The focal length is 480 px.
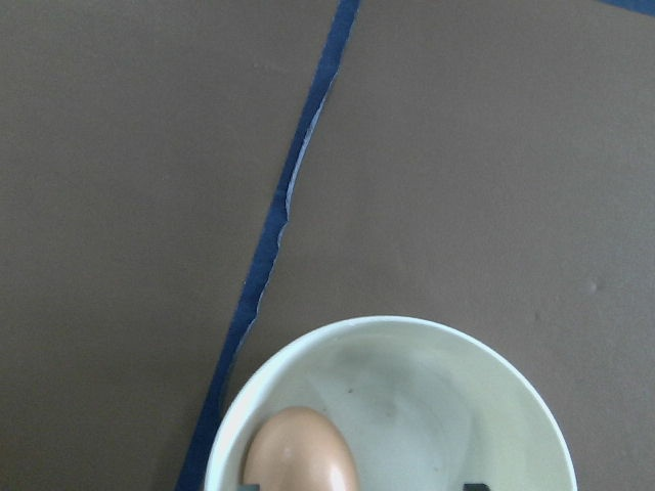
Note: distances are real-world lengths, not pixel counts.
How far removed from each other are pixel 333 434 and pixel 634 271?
0.488 ft

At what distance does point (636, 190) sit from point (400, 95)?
114 millimetres

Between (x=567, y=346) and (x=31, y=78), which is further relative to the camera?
(x=31, y=78)

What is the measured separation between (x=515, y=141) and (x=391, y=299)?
92 mm

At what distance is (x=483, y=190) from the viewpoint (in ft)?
0.705

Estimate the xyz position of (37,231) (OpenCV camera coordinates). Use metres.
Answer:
(-0.133, -0.008, 0.217)

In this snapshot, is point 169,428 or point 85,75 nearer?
point 169,428

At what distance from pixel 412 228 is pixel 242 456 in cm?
11.7

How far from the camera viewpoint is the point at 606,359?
0.671 feet

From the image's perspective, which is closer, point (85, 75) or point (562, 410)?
point (562, 410)

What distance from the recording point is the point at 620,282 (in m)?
0.209

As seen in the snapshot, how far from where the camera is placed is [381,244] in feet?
0.698

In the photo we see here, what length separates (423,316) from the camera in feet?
0.683

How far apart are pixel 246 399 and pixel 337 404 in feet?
0.151

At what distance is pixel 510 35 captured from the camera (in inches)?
8.81

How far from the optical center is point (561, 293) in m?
0.208

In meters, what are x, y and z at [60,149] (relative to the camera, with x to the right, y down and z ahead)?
(-0.124, -0.046, 0.221)

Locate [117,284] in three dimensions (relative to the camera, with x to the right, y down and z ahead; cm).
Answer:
(-9.4, 1.6, 21.3)

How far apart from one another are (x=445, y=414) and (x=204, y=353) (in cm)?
10.6

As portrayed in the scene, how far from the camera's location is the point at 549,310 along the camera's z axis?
208 mm

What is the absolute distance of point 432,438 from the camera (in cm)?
19.7
